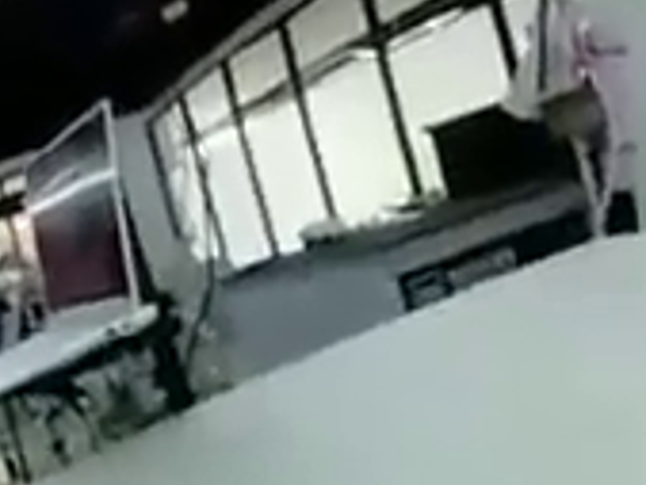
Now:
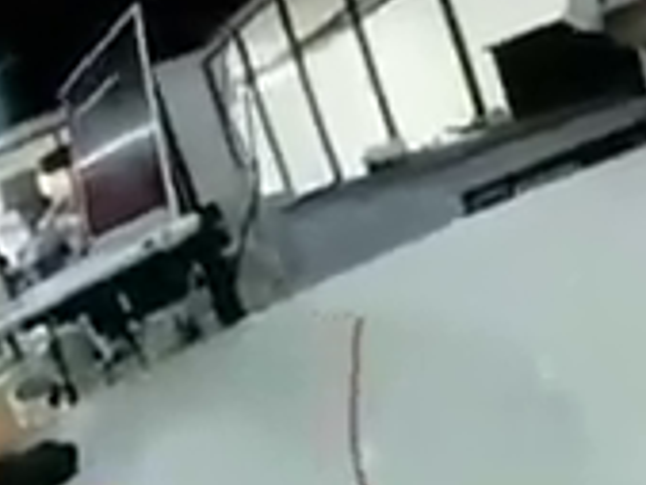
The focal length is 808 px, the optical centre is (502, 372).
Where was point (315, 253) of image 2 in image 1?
[253, 329]
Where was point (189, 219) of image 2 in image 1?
[148, 309]
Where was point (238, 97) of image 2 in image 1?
[179, 161]
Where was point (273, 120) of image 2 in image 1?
[212, 187]
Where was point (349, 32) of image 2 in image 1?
[291, 102]
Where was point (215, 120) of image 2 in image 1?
[156, 184]
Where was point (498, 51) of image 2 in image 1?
[437, 132]
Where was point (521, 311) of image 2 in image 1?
[462, 421]
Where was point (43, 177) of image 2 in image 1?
out of view
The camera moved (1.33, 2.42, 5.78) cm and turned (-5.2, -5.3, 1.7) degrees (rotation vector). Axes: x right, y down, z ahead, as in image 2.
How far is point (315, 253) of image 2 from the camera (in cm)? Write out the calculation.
Match in image 1: (253, 329)
Lens distortion: too large to triangulate
Estimated depth: about 315.8 cm
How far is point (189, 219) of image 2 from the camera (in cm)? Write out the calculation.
Match in image 1: (148, 309)
Lens distortion: too large to triangulate
Estimated depth: about 79.9 cm
